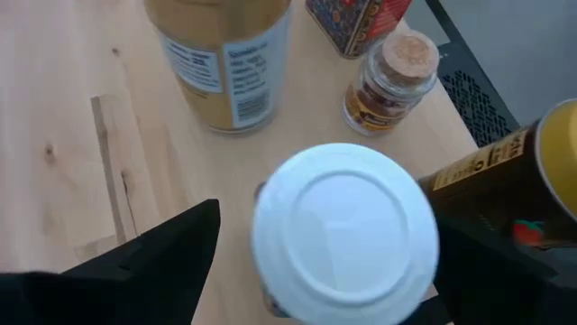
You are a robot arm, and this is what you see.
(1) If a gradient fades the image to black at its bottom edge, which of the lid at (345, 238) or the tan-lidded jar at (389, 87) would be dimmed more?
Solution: The lid.
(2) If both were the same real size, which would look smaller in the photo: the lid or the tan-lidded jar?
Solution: The tan-lidded jar.
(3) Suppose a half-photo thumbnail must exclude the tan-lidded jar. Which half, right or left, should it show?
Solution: Left.
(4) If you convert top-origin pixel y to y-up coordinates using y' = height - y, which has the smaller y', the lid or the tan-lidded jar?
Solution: The lid.
